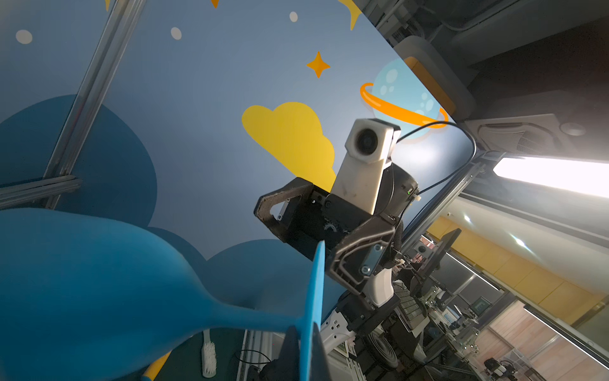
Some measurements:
For this image, is pixel (63,154) less than 97cm away from the camera?
yes
Please give distance of pixel (327,268) from pixel (221,129). Report lengths in centimetres. Tell me briefly.
About 58.1cm apart.
For this image, determine the depth of pixel (364,179). Report lengths in centimetres. Answer in a sentence.
I'd estimate 22.2cm.
How far from the camera would you say pixel (416,216) is (centimetres)? Tell me briefly.
77.2cm, roughly.
Farther one, pixel (44,124) or pixel (322,361)? Answer in a sentence.
I'd go with pixel (44,124).
Which is farther from the spot the photo was taken from, pixel (327,268) or pixel (221,129)? Answer in a sentence.
Pixel (221,129) is further.
So how far is pixel (322,361) from pixel (44,124) (centimetres)? Tell me briefly.
Just about 79.2cm.
